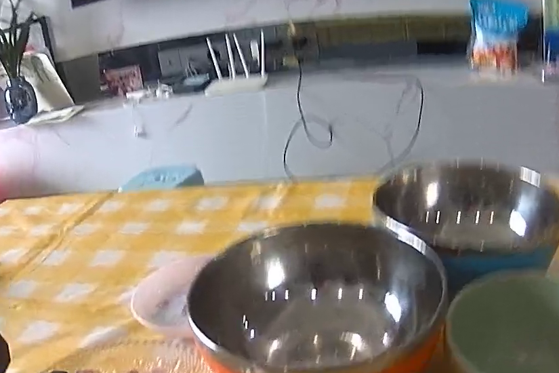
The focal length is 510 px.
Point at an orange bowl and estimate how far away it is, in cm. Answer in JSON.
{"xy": [316, 329], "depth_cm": 26.8}
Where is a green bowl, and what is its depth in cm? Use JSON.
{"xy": [536, 342], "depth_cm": 24.1}
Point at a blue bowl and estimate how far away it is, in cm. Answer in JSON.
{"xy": [471, 213], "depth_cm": 32.5}
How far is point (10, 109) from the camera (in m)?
1.81
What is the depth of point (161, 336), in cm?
34.2
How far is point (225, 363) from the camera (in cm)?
21.3
